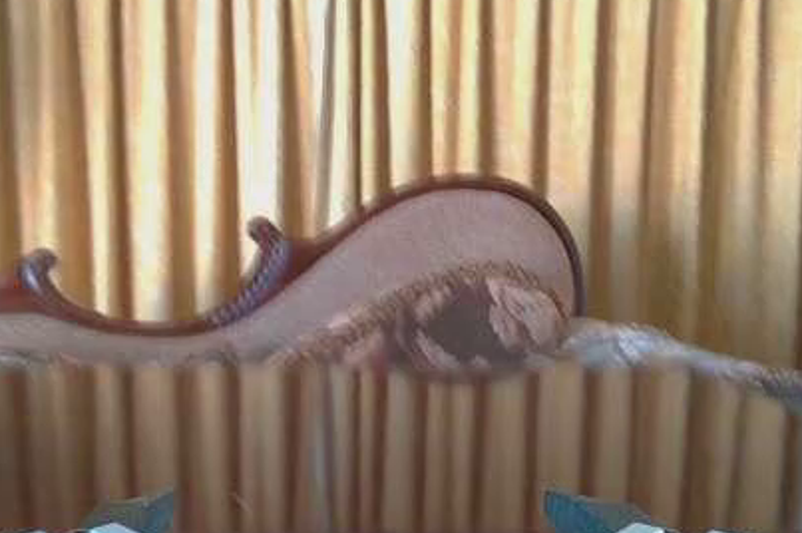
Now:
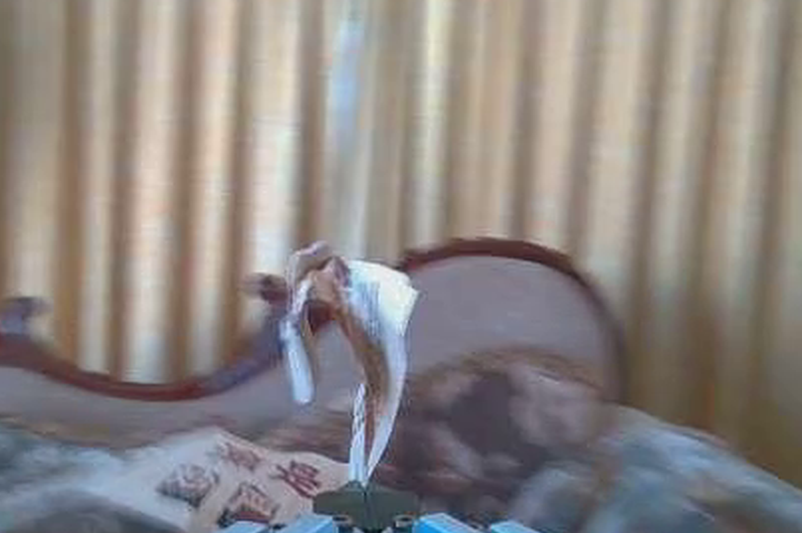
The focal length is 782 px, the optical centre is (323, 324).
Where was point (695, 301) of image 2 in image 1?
[648, 229]
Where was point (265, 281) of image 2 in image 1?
[258, 224]
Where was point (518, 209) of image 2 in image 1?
[485, 153]
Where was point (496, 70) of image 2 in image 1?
[458, 27]
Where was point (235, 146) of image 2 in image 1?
[222, 109]
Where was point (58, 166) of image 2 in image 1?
[59, 136]
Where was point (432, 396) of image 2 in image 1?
[413, 310]
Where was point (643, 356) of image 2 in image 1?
[605, 283]
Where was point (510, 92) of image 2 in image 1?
[472, 47]
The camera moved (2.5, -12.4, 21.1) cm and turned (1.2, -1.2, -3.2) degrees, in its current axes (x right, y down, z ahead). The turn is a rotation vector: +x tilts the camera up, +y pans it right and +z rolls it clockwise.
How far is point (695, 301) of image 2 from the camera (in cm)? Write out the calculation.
Same point in image 1: (648, 229)
Lens distortion: small
Without the rotation = (648, 229) rotated by (-1.2, 1.2, 3.2) degrees = (671, 264)
Parallax in y = 264 - 301 = -37 px
Pixels from centre = 264 - 324 = -60 px
Depth = (focal length * move down - pixels from centre * move ahead) / parallax = (782 * (-12.4) - (-60) * 21.1) / (-37) = (-9696.8 - (-1266)) / (-37) = -8430.8 / (-37) = 227.9 cm
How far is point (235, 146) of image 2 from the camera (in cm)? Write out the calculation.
Same point in image 1: (222, 109)
Lens distortion: small
Without the rotation = (222, 109) rotated by (-1.2, 1.2, 3.2) degrees = (251, 122)
Parallax in y = 122 - 146 = -24 px
Pixels from centre = 122 - 324 = -202 px
Depth = (focal length * move down - pixels from centre * move ahead) / parallax = (782 * (-12.4) - (-202) * 21.1) / (-24) = (-9696.8 - (-4262.2)) / (-24) = -5434.6 / (-24) = 226.4 cm
